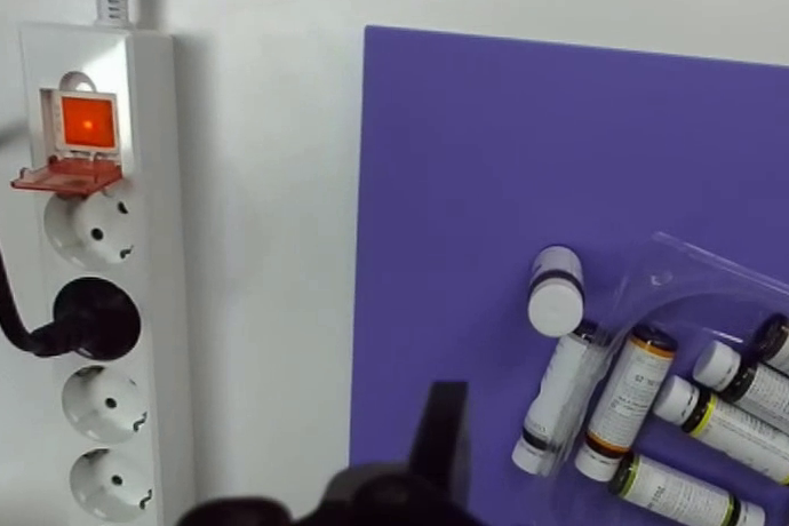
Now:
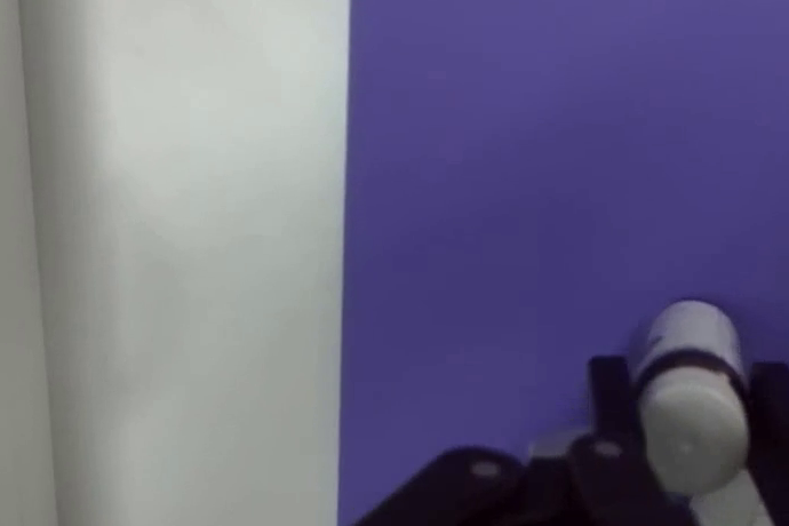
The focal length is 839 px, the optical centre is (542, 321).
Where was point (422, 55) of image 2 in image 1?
[404, 102]
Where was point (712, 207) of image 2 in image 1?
[567, 192]
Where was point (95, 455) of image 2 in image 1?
[211, 325]
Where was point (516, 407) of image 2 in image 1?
[456, 303]
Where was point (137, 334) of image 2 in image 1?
[237, 255]
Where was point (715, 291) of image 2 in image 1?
[569, 240]
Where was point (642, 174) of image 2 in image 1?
[528, 172]
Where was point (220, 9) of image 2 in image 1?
[288, 72]
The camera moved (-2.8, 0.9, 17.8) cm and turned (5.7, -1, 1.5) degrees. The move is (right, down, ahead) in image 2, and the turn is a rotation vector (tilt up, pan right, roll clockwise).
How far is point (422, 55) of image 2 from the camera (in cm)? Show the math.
In image 1: (404, 102)
Lens distortion: small
Corrected for the turn = (404, 102) rotated by (-5.7, 1, -1.5) degrees = (417, 193)
Disparity in y = 193 - 55 = 138 px
Pixels from centre = 193 - 321 = -128 px
Depth = (focal length * move down - pixels from centre * move ahead) / disparity = (839 * 0.9 - (-128) * 17.8) / 138 = (755.1 - (-2278.4)) / 138 = 3033.5 / 138 = 22.0 cm
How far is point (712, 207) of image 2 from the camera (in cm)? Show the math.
In image 1: (567, 192)
Lens distortion: small
Corrected for the turn = (567, 192) rotated by (-5.7, 1, -1.5) degrees = (579, 276)
Disparity in x = 579 - 712 = -133 px
Pixels from centre = 579 - 542 = 37 px
Depth = (focal length * move right - pixels from centre * move ahead) / disparity = (839 * (-2.8) - 37 * 17.8) / (-133) = (-2349.2 - 658.6) / (-133) = -3007.8 / (-133) = 22.6 cm
